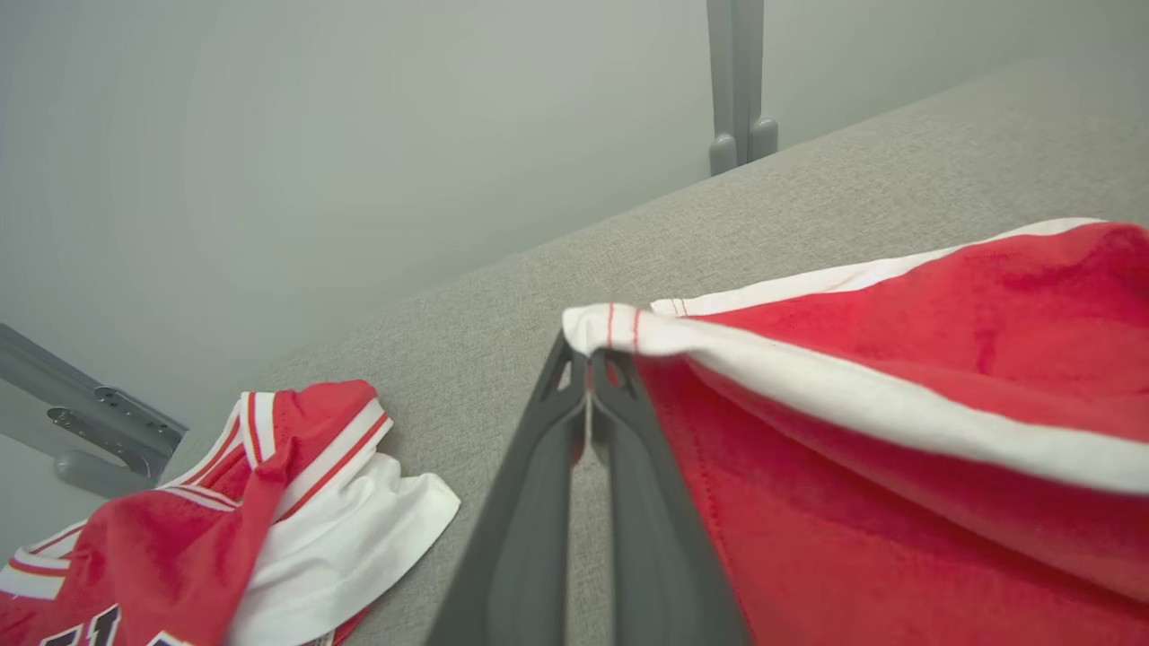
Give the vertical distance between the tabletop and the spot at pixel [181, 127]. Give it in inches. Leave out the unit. 6
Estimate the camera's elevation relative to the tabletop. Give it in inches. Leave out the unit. 7
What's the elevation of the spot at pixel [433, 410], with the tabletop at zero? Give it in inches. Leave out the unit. 0
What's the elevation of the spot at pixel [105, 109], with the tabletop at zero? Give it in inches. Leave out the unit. 8
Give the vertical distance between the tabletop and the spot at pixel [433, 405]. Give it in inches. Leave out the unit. 0
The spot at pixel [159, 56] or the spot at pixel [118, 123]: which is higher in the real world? spot at pixel [159, 56]
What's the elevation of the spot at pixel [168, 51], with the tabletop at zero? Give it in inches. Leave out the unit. 9
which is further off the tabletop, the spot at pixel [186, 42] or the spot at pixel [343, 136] spot at pixel [186, 42]
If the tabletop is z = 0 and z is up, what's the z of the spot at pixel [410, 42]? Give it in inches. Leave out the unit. 6
